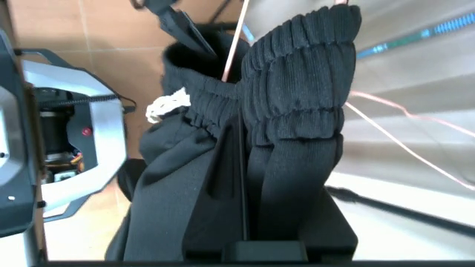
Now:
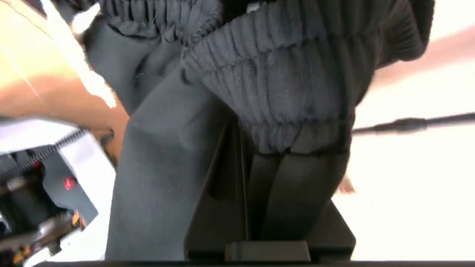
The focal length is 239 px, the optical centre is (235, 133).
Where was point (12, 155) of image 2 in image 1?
[56, 90]
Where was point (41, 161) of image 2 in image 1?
[73, 105]
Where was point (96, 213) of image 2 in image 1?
[96, 165]
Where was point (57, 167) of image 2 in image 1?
[83, 115]
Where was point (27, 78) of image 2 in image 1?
[88, 35]
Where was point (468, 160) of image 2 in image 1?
[390, 244]
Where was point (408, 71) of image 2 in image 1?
[373, 159]
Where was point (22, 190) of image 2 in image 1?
[50, 120]
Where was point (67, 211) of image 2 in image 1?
[74, 150]
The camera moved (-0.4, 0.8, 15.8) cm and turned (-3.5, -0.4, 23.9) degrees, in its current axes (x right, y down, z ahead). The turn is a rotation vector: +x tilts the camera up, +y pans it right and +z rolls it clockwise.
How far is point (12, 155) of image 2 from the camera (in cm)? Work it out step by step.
Same point in image 1: (56, 90)
Lens distortion: small
Without the rotation = (56, 90) rotated by (3.5, 0.4, -23.9) degrees = (53, 152)
Shift in x = 53 - 12 = 41 px
Pixels from centre = 53 - 235 = -182 px
Depth = (focal length * move right - pixels from centre * move ahead) / shift = (239 * (-0.4) - (-182) * 15.8) / 41 = (-95.6 - (-2875.6)) / 41 = 2780 / 41 = 67.8 cm
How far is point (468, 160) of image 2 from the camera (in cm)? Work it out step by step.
Same point in image 1: (390, 244)
Lens distortion: too large to triangulate
Estimated depth ≈ 58.9 cm
